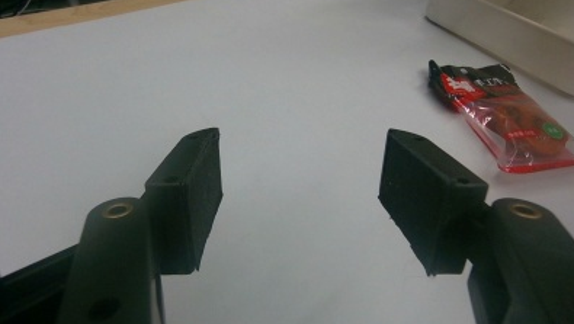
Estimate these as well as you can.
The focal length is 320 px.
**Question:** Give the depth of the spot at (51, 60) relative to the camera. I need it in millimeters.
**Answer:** 275 millimeters.

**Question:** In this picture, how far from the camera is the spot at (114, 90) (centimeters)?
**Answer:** 26.1 centimeters.

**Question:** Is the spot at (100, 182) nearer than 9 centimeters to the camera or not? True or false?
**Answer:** False.

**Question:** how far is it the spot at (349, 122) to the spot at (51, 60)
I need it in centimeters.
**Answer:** 26.8 centimeters.

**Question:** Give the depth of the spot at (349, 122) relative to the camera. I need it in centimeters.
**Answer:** 27.4 centimeters.

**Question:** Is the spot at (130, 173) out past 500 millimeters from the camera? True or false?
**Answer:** False.

